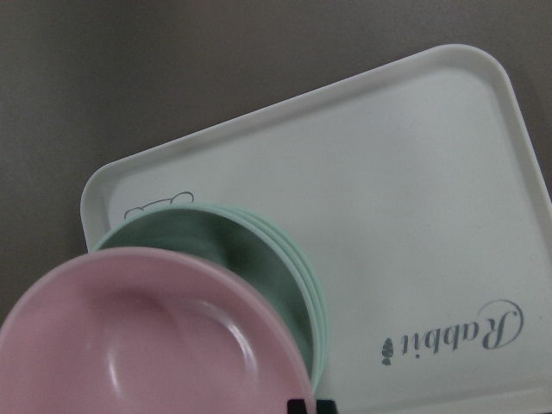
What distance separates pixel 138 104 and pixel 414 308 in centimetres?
24.9

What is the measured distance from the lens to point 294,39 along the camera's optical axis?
11.02 inches

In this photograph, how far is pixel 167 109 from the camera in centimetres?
30.4

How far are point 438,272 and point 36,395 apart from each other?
22.5cm

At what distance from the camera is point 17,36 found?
1.129 ft

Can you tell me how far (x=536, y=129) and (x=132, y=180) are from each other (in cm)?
27.7

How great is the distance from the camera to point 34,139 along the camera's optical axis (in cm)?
33.5

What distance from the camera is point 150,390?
0.191 meters

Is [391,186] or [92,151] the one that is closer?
[391,186]

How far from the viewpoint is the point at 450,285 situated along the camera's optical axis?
247 mm

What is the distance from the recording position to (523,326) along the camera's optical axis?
0.235 m

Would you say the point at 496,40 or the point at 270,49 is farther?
the point at 270,49

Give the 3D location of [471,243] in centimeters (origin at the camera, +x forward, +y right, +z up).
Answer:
(24.5, 11.9, -2.3)

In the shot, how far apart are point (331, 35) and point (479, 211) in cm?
15.1

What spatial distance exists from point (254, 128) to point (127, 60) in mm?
122

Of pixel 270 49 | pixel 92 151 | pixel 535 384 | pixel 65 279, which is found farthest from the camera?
pixel 92 151

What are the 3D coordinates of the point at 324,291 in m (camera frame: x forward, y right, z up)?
(0.266, 0.032, -0.058)

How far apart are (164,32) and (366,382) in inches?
11.45

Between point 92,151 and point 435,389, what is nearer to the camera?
point 435,389

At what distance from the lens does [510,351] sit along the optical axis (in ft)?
0.777

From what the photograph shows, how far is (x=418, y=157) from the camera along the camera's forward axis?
0.834 ft

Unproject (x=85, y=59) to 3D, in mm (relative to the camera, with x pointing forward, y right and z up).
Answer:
(325, -156, 119)

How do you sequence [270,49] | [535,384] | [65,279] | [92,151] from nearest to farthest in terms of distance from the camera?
1. [65,279]
2. [535,384]
3. [270,49]
4. [92,151]
